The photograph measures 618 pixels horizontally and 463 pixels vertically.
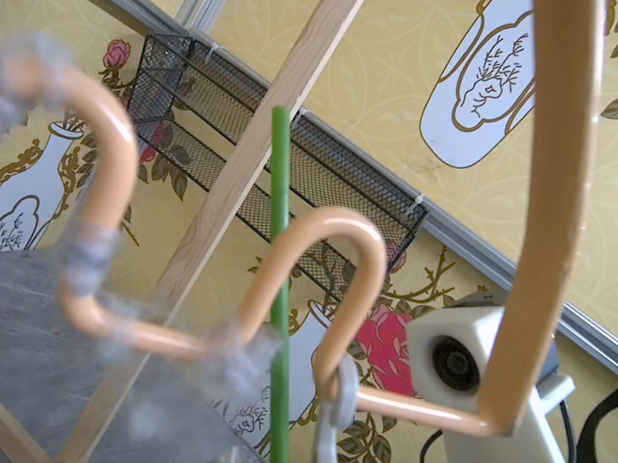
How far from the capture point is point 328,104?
0.67m

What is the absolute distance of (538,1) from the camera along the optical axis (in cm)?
8.1

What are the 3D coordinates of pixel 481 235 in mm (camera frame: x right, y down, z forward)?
(229, 5, 623)

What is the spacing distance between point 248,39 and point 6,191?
418 mm

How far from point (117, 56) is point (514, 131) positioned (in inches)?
22.09

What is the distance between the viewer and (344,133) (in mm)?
665

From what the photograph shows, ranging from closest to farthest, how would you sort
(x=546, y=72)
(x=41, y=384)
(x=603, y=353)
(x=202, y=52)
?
(x=546, y=72) < (x=41, y=384) < (x=603, y=353) < (x=202, y=52)

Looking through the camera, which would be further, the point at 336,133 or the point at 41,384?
the point at 336,133

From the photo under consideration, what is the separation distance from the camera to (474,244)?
59.3 cm

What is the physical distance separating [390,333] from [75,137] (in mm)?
546

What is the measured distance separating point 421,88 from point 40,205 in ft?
1.95

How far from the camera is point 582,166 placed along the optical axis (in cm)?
8.5

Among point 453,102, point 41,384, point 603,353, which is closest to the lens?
point 41,384

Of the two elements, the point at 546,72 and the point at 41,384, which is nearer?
the point at 546,72

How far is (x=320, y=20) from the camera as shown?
1.007 feet

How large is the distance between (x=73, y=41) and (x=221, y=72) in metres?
0.21

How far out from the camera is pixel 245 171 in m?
0.33

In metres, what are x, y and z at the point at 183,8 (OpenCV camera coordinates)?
(-0.199, -0.326, 0.682)

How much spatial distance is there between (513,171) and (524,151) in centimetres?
2.7

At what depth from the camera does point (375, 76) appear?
65.5 centimetres

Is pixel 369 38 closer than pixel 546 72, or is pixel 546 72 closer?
pixel 546 72

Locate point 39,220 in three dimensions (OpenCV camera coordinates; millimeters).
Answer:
(-434, -17, 674)

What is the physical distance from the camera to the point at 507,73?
0.61m
